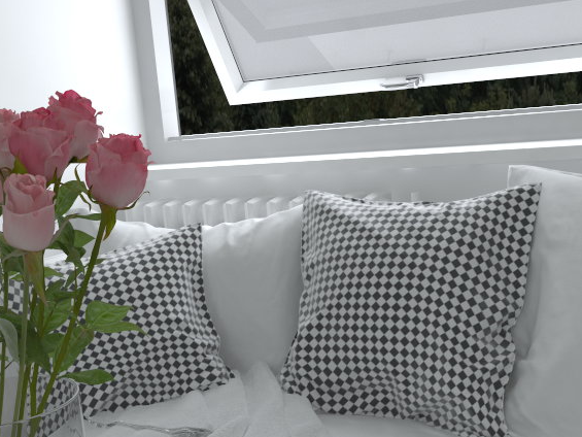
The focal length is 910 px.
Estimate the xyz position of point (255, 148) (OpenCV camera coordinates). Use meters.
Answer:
(-0.10, -0.20, 2.59)

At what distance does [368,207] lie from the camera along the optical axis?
1906 millimetres

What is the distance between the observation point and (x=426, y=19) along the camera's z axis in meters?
2.64

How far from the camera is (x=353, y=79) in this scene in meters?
2.82

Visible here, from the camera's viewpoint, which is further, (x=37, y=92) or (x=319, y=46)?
(x=319, y=46)

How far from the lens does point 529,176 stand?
5.97 feet

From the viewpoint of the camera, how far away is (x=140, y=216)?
2.50 m

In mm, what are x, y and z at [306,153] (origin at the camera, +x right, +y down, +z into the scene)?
(41, -178, 2518)

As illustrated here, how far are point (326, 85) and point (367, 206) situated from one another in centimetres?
103

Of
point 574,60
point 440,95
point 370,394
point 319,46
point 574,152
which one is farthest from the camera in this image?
point 440,95

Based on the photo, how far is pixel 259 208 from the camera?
7.59ft

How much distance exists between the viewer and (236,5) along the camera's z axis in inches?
112

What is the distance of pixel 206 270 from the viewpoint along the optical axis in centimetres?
199

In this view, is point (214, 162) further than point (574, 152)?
Yes

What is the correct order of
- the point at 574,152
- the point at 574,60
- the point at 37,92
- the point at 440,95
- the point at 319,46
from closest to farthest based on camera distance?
1. the point at 574,152
2. the point at 37,92
3. the point at 574,60
4. the point at 319,46
5. the point at 440,95

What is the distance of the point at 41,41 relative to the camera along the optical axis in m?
2.37

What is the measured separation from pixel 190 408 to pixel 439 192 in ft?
2.78

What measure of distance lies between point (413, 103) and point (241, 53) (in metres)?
4.01

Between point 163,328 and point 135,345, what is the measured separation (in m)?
0.07

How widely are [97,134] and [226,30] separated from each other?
2.10 meters

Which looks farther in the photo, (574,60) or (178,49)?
(178,49)

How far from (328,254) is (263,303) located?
7.8 inches

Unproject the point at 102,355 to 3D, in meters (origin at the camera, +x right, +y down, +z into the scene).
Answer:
(-0.38, 0.27, 1.79)
